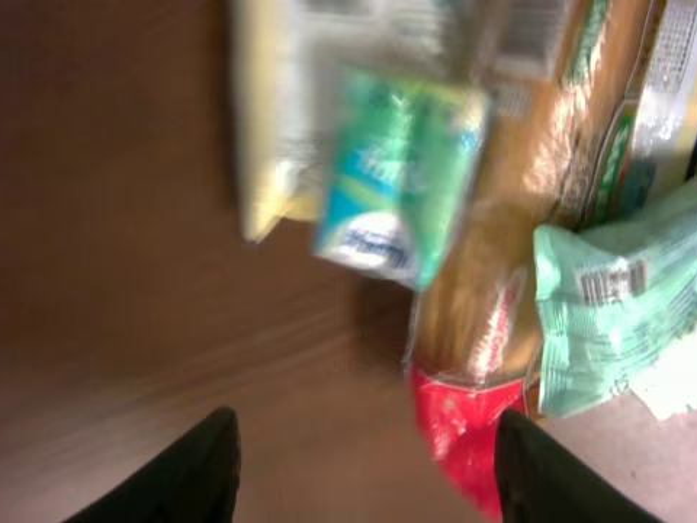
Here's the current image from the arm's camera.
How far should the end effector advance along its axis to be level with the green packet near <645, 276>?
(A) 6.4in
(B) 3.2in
(B)
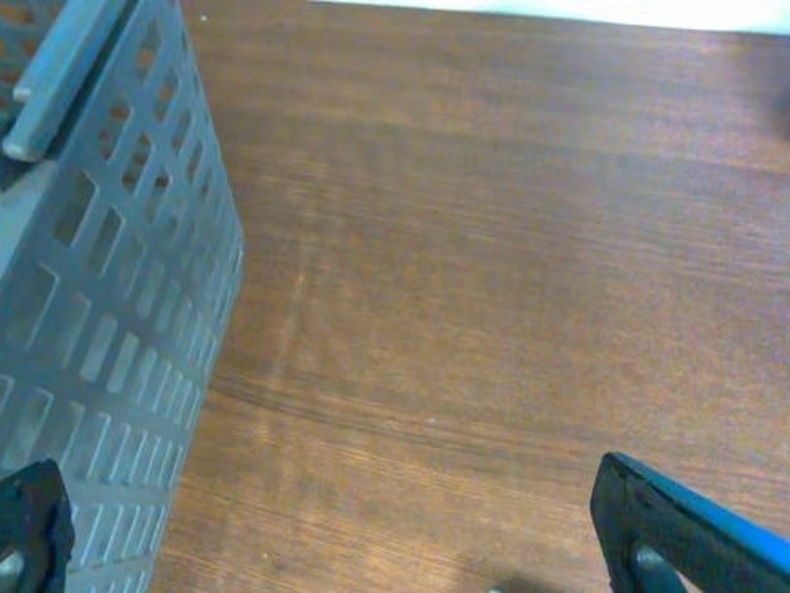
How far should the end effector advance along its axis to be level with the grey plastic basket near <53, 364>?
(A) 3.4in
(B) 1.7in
(A)
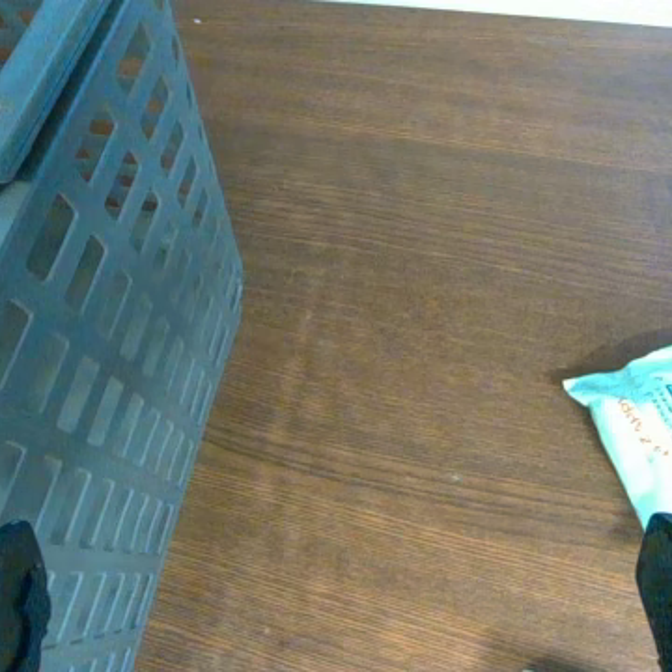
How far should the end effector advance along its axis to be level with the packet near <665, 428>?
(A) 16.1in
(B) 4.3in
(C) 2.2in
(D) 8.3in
(D)
